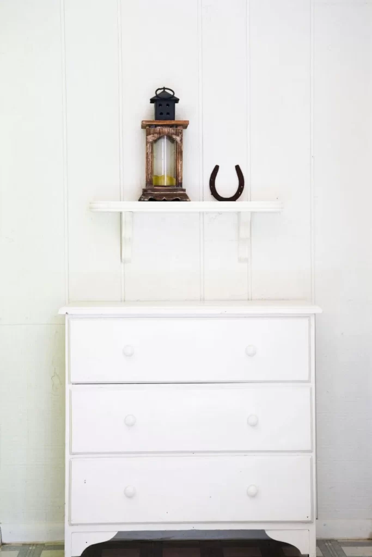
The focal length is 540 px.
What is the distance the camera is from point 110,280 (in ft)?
6.96

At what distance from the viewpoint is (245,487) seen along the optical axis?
6.04 feet

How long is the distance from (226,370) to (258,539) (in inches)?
31.6

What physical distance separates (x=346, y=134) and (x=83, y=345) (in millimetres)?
1304

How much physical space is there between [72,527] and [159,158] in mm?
1349

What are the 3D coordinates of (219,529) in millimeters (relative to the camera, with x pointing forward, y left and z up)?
(1921, -121, -900)

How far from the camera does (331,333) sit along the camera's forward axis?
7.09ft

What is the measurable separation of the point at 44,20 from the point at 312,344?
1.58m

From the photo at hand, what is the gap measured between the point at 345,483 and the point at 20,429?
132 centimetres

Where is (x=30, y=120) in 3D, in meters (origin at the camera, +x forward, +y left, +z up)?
(2.08, 0.60, 0.61)

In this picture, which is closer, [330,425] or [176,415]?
[176,415]

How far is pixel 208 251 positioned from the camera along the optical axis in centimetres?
214

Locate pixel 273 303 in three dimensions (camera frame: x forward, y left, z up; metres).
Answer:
(2.02, -0.33, -0.09)

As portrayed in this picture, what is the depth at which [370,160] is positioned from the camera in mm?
2137

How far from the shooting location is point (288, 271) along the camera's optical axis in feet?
7.06

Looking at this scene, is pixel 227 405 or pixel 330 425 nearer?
pixel 227 405

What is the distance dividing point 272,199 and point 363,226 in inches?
15.0

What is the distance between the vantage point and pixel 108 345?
1.83 meters

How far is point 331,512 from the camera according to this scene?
217 cm

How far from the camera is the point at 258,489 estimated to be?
184cm
